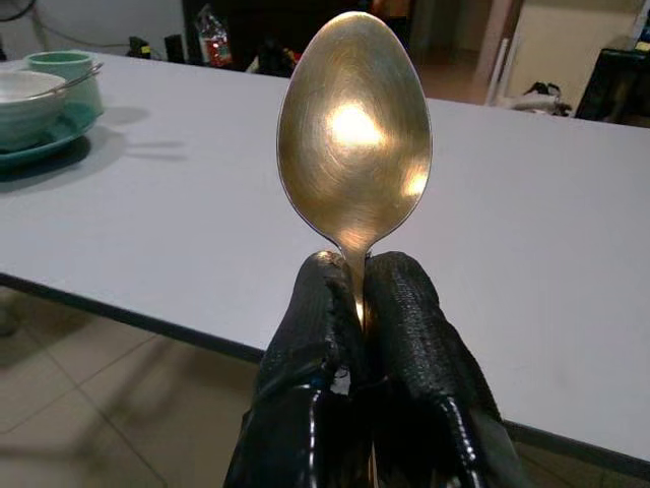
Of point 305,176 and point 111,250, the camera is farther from point 111,250.
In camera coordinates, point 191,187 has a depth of 425 millimeters.
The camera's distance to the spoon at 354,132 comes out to 113 millimeters.
